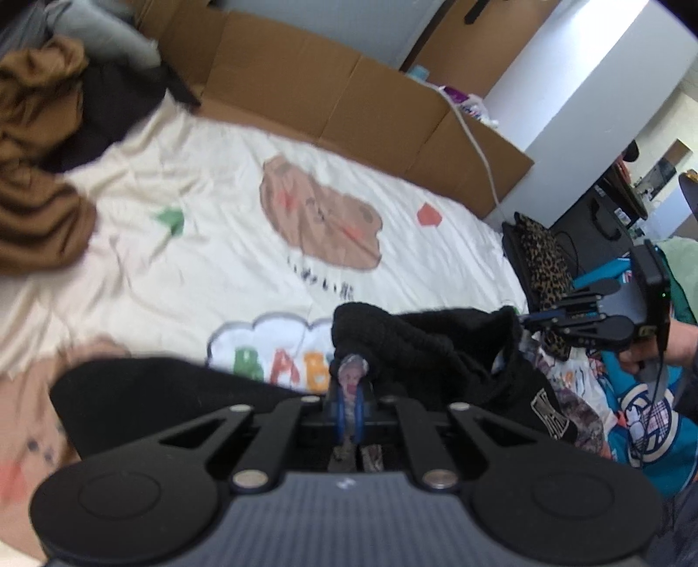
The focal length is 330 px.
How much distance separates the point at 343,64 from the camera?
0.49 m

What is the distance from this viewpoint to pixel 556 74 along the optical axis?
0.48 meters

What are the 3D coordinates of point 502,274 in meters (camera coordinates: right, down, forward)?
(0.303, -0.062, 0.571)

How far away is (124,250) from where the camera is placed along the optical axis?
0.880 feet

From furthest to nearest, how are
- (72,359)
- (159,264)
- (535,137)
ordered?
(535,137)
(159,264)
(72,359)

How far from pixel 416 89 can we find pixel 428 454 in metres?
0.64

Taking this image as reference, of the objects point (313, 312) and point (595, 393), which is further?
point (595, 393)

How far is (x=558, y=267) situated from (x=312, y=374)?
0.57 m

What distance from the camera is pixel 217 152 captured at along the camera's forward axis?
0.41m

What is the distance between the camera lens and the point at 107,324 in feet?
0.74

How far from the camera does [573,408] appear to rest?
41.4 centimetres

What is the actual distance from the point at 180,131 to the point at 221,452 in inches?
19.41

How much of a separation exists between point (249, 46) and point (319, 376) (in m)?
0.62

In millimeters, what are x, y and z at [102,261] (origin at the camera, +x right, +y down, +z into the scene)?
(-237, -44, 247)

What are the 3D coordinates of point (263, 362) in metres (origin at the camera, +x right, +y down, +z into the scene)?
(-0.074, 0.050, 0.279)

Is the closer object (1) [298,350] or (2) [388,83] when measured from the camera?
(1) [298,350]

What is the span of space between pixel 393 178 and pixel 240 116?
33.8cm

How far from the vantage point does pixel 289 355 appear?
296mm

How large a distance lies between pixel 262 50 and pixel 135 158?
0.36 meters

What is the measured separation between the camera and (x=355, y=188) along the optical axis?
1.684 feet

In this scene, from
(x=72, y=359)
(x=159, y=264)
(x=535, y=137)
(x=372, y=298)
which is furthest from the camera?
(x=535, y=137)

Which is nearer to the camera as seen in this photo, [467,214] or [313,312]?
[313,312]

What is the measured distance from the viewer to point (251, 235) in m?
0.35
